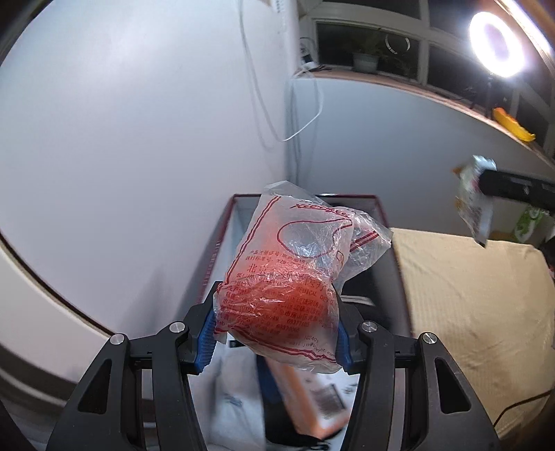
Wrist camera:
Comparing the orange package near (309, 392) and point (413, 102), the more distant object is point (413, 102).
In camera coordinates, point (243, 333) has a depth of 8.2 centimetres.
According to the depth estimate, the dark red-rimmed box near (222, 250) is 22.7 centimetres from the camera.
